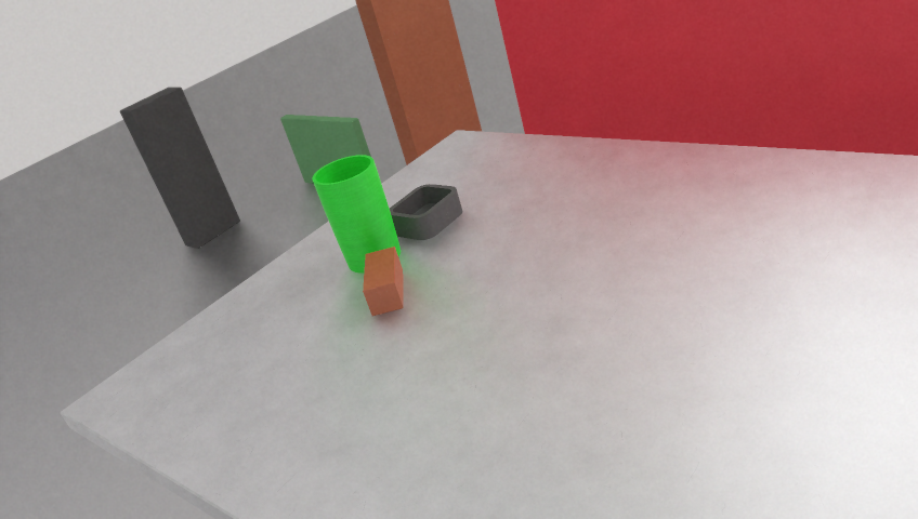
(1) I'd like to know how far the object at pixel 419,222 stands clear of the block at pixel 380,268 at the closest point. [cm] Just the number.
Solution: 7.9
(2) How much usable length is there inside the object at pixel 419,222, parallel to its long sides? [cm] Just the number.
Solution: 7.9
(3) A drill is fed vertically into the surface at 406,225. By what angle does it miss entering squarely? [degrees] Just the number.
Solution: 90
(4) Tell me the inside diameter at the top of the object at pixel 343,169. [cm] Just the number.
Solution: 7.7
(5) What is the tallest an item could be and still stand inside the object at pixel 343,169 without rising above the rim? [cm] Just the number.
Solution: 13.8
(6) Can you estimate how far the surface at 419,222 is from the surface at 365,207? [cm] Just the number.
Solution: 10.3
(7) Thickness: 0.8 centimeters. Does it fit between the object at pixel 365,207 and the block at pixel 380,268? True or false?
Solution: True
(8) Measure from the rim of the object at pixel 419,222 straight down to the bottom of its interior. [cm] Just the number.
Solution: 2.9
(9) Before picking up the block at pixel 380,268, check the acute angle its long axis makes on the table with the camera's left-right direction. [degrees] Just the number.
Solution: 86
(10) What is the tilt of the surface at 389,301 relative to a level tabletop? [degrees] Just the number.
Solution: 90
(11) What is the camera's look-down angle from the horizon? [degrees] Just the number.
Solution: 29
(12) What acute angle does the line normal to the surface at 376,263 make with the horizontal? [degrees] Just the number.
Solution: 90
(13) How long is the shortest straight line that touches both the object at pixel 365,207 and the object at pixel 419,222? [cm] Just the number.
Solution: 1.7
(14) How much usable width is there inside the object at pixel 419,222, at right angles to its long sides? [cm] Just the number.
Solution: 6.2
